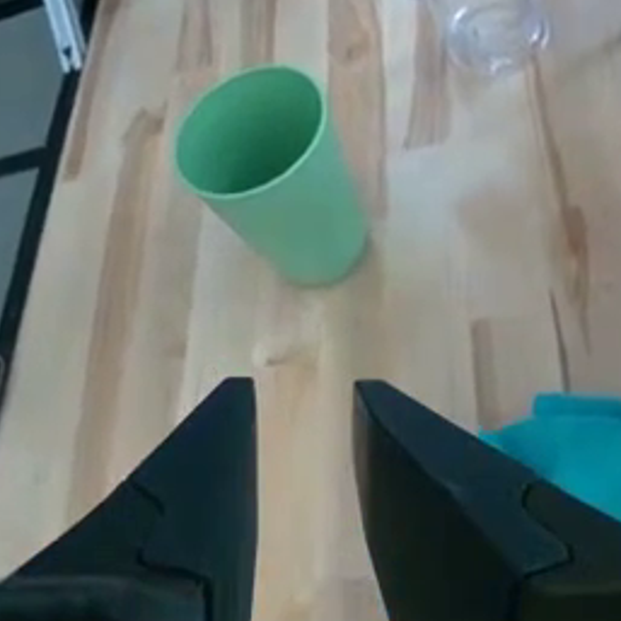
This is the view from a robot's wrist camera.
- Give me the width of the green cup at pixel [259, 151], please. Measure in cm. Leave out the unit.
= 7.1
- Now find how far the teal cloth at pixel [614, 450] is from the green cup at pixel [259, 151]. Measure in cm. Leave out the unit.
= 24.8
- The green cup at pixel [259, 151] or the teal cloth at pixel [614, 450]: which one is farther away from the camera?
= green cup
